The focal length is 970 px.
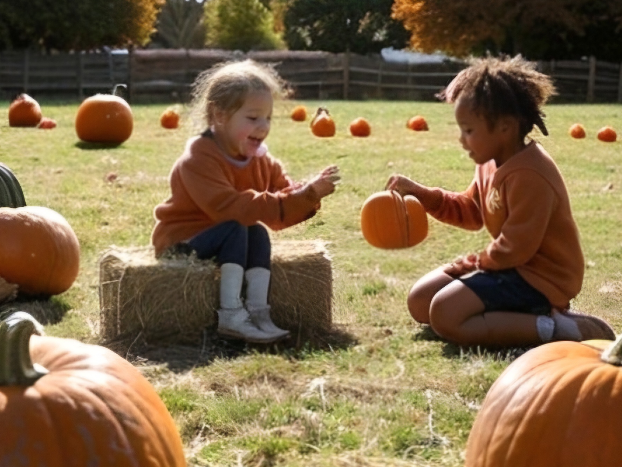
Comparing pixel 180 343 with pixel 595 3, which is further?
pixel 595 3

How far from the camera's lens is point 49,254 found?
535cm

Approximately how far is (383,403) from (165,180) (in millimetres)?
6439

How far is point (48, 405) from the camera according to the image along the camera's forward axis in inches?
87.1

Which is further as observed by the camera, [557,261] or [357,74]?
[357,74]

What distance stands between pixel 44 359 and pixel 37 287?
313 centimetres

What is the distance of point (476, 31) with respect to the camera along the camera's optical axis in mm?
30232

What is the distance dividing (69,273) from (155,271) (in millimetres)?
1048

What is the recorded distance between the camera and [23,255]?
527 cm

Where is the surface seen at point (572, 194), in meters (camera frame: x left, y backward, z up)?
(-2.48, -9.25, 0.37)

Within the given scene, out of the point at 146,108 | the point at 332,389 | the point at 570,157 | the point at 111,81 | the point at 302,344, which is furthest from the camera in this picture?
the point at 111,81

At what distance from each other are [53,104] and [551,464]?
21019 mm

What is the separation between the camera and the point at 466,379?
13.0 ft

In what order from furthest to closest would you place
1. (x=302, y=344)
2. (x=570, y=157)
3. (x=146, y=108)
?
(x=146, y=108), (x=570, y=157), (x=302, y=344)

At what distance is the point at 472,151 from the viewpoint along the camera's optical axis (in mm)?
4373

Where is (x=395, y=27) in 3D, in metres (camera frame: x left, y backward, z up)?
(-3.16, -36.41, 7.71)

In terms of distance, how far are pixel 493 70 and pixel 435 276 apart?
1089 mm

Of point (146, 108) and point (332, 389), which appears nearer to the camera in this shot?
point (332, 389)

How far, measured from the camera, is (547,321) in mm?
4421

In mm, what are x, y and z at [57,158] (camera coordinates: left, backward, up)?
(2975, -11398, 883)

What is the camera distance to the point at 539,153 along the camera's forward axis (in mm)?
4343

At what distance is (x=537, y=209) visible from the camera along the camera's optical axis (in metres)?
4.29

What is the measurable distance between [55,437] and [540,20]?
2949 cm
